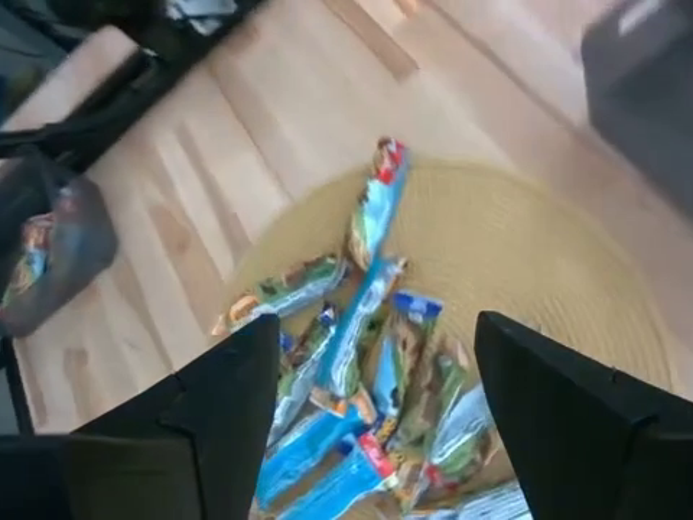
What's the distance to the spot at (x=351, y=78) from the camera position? 443 millimetres from the camera.
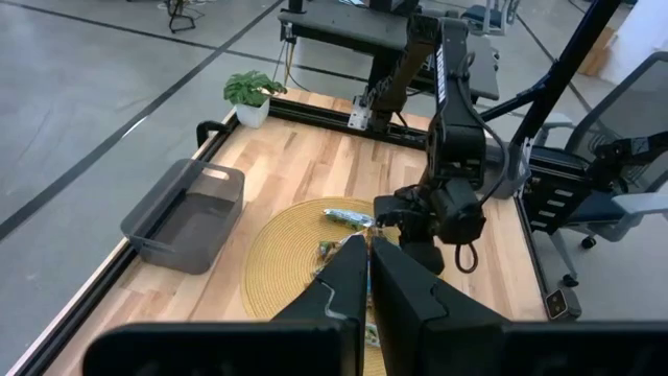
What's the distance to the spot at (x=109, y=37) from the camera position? 2574 millimetres from the camera.
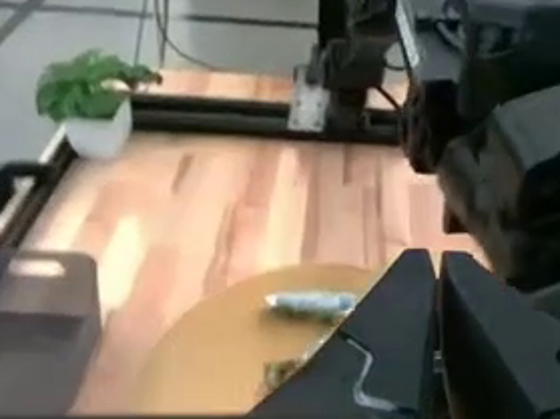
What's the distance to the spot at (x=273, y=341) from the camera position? 628 millimetres from the camera.
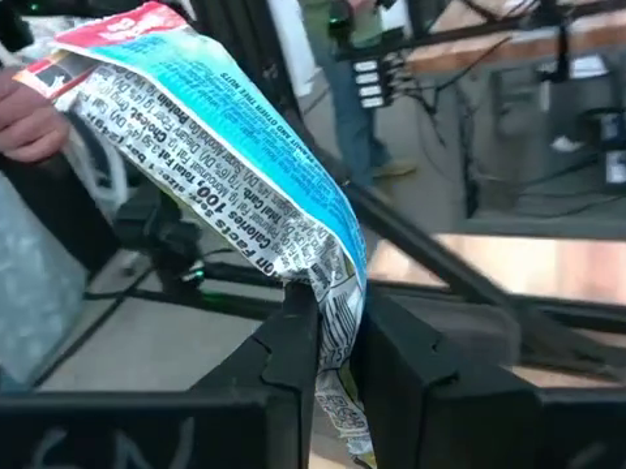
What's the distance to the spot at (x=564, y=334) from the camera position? 362 millimetres from the camera.
